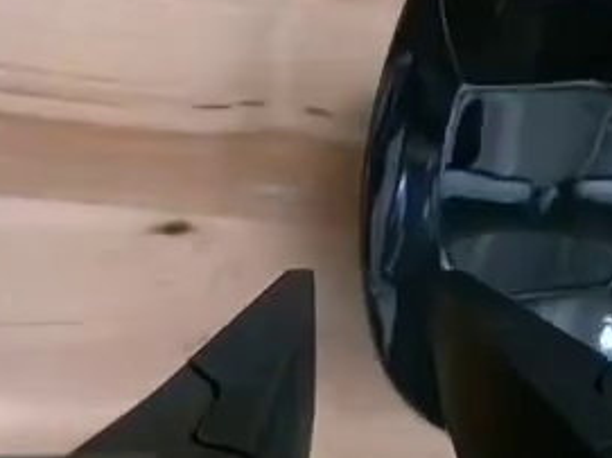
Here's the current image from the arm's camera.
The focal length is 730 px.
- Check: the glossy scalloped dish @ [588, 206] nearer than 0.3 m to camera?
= yes
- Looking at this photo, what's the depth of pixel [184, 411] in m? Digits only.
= 0.066
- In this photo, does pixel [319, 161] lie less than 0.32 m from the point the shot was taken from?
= yes
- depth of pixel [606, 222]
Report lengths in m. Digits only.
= 0.133
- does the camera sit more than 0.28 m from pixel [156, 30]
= no
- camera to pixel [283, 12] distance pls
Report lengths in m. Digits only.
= 0.128
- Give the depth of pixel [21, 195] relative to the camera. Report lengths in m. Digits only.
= 0.132
